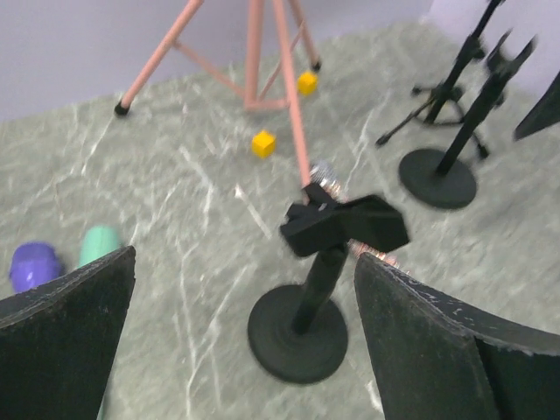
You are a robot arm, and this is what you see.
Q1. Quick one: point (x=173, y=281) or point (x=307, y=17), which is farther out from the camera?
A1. point (x=307, y=17)

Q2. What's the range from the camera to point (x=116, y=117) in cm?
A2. 58.7 centimetres

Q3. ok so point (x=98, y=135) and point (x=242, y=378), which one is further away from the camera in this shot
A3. point (x=98, y=135)

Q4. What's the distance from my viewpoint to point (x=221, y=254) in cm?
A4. 46.5 centimetres

